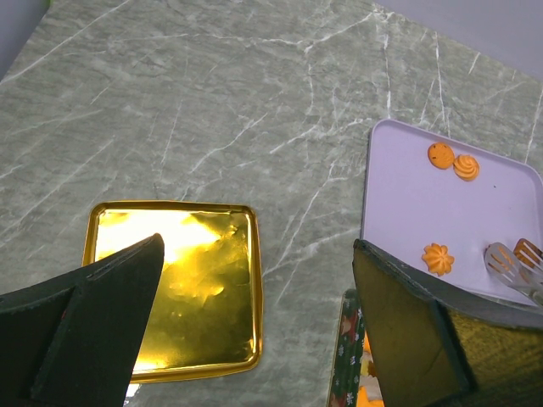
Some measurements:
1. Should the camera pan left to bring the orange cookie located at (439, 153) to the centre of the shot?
No
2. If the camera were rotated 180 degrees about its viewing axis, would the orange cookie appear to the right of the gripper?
No
